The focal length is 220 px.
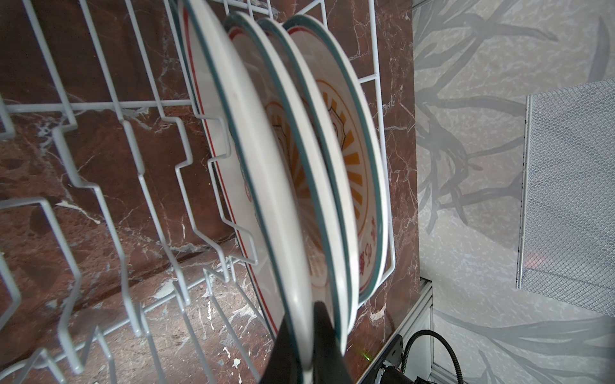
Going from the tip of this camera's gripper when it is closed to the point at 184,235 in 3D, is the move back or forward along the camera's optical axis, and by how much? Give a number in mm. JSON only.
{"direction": "forward", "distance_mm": 116}

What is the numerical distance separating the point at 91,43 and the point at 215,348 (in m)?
0.282

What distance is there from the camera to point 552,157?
427 mm

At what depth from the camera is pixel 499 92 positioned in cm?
46.7

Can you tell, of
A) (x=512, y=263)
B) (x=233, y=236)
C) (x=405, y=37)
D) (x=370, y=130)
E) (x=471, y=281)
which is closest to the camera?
(x=370, y=130)

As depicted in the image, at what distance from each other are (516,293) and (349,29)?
670 millimetres

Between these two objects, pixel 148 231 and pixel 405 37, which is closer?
pixel 148 231

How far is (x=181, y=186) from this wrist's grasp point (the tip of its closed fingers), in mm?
161

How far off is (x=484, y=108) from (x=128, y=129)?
648 millimetres

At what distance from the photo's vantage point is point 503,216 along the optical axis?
0.508 m

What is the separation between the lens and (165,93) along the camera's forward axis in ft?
0.630

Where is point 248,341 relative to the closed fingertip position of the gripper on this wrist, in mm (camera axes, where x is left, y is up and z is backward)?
(70, -121, -169)

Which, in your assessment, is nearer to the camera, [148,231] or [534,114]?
[148,231]

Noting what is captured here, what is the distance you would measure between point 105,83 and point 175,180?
0.084 m

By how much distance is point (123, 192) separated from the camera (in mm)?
177

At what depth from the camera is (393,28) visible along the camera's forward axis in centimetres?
43.8

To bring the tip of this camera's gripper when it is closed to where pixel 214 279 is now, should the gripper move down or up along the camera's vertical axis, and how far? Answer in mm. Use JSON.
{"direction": "down", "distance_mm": 37}

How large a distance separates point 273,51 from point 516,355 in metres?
0.844

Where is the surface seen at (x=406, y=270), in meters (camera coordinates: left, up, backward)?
(-0.256, -0.189, -0.551)

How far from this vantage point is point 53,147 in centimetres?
15.1

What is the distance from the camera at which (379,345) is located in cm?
48.0

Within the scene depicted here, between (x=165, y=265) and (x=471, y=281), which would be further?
(x=471, y=281)

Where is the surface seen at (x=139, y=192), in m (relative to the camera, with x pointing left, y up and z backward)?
(0.143, -0.001, -0.185)

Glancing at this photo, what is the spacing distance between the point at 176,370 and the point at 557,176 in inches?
27.03

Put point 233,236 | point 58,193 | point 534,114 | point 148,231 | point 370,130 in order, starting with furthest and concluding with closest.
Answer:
point 534,114 → point 233,236 → point 148,231 → point 58,193 → point 370,130

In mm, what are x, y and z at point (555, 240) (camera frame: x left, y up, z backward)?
(-494, -90, -427)

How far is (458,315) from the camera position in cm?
63.3
